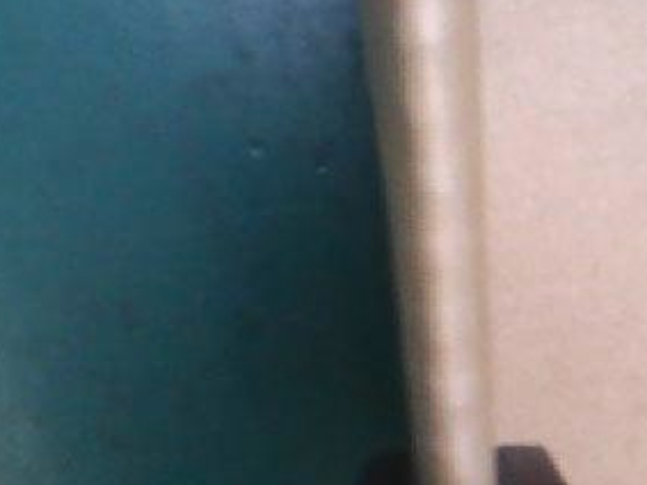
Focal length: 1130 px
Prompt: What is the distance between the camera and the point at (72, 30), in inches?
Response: 6.8

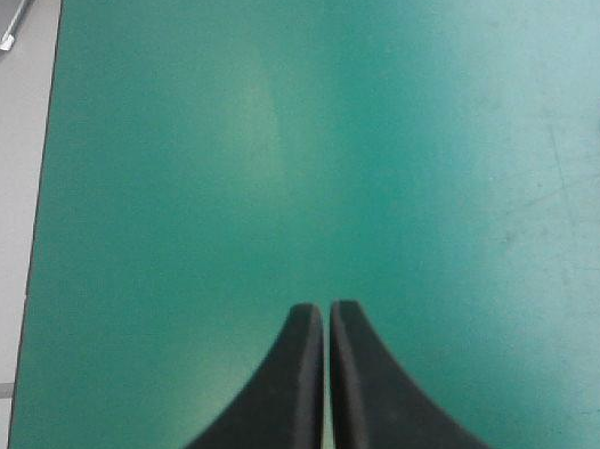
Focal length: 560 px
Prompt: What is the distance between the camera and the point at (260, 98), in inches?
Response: 14.8

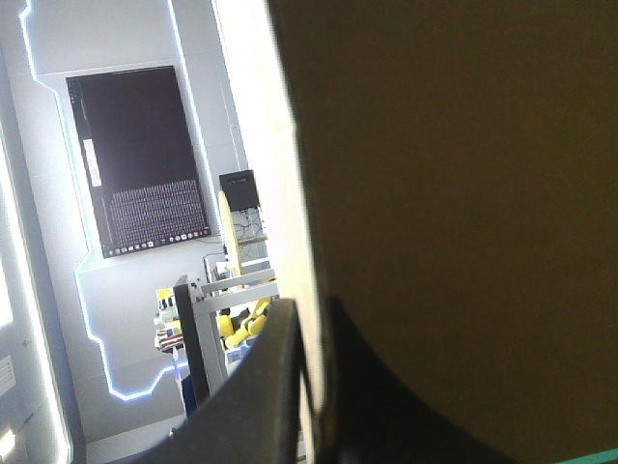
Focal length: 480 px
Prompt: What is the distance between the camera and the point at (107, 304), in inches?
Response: 163.5

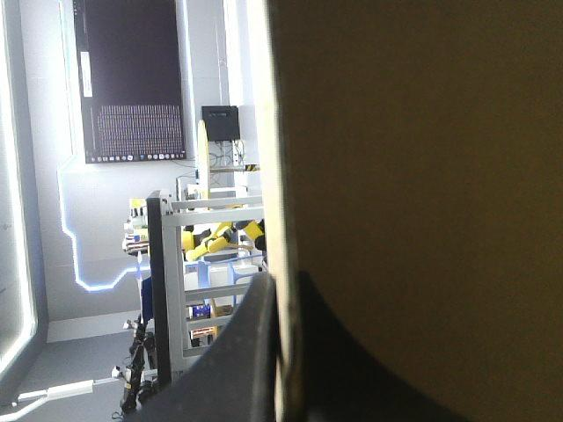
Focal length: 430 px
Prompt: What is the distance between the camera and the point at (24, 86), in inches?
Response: 151.1

